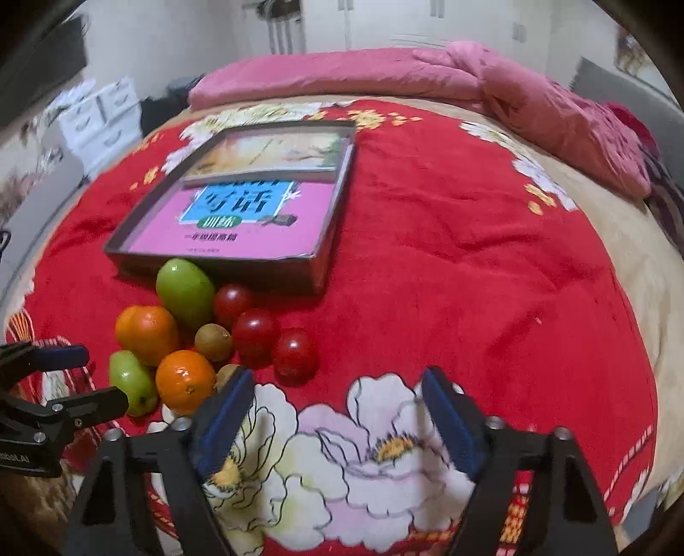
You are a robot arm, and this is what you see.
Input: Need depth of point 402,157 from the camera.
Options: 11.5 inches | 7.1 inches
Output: 11.5 inches
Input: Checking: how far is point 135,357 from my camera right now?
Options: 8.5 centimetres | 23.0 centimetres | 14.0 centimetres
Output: 14.0 centimetres
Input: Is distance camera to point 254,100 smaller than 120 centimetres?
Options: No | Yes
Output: Yes
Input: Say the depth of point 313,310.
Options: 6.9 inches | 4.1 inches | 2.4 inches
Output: 6.9 inches
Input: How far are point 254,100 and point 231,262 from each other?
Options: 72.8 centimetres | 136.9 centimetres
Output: 72.8 centimetres
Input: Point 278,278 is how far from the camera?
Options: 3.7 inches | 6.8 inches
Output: 6.8 inches
